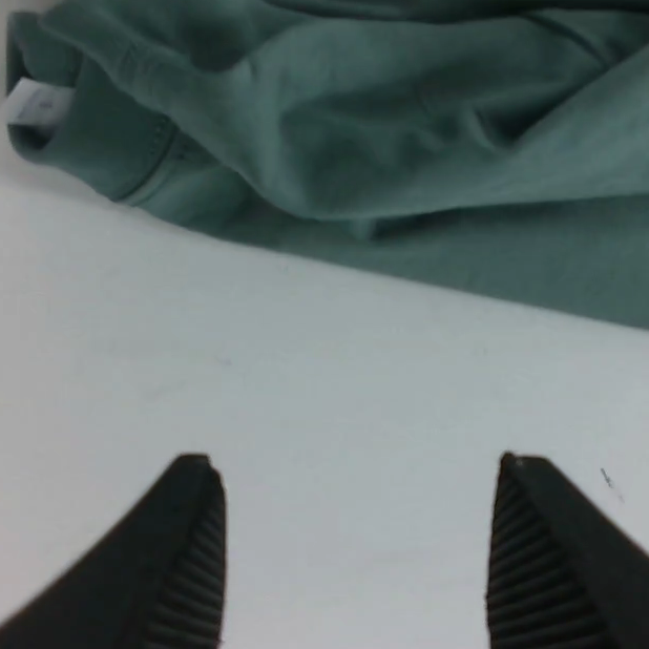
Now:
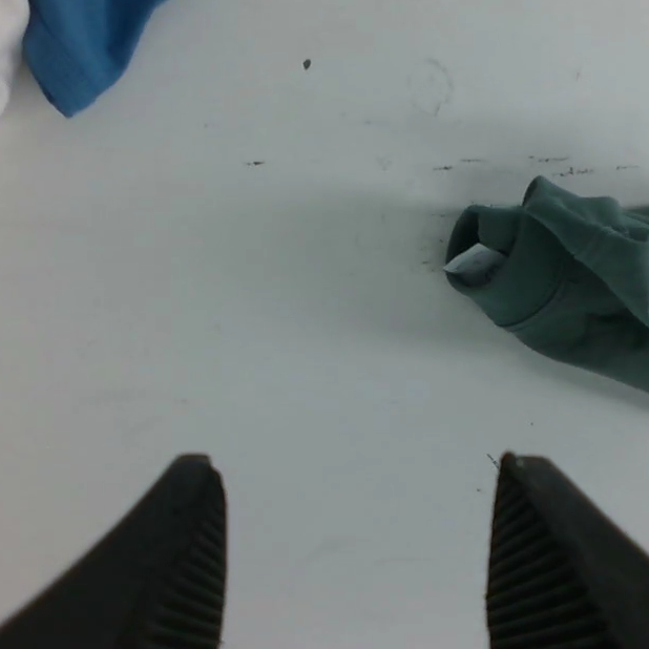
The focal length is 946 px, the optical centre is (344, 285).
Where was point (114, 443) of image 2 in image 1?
[131, 409]
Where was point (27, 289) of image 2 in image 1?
[30, 185]
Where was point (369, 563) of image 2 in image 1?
[436, 589]
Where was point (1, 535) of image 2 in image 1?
out of view
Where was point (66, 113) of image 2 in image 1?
out of view
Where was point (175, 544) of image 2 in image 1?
on the gripper
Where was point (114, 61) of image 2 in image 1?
out of view
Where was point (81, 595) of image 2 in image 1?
on the gripper
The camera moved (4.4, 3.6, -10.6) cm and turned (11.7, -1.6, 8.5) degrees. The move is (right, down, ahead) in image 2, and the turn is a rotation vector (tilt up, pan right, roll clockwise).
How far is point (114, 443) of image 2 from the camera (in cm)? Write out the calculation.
Same point in image 1: (131, 409)
Lens distortion: small
Corrected for the turn = (131, 409) rotated by (-11.7, 1.6, -8.5) degrees = (184, 642)
Disparity in y = 642 - 443 = 199 px
Pixels from centre = 642 - 285 = 357 px
Depth = (focal length × move down - pixels from centre × move ahead) / disparity = (946 × 3.6 - 357 × (-10.6)) / 199 = (3405.6 - (-3784.2)) / 199 = 7189.8 / 199 = 36.1 cm
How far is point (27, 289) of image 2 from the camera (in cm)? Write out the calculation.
Same point in image 1: (30, 185)
Lens distortion: small
Corrected for the turn = (30, 185) rotated by (-11.7, 1.6, -8.5) degrees = (61, 424)
Disparity in y = 424 - 289 = 135 px
Pixels from centre = 424 - 285 = 139 px
Depth = (focal length × move down - pixels from centre × move ahead) / disparity = (946 × 3.6 - 139 × (-10.6)) / 135 = (3405.6 - (-1473.4)) / 135 = 4879 / 135 = 36.1 cm
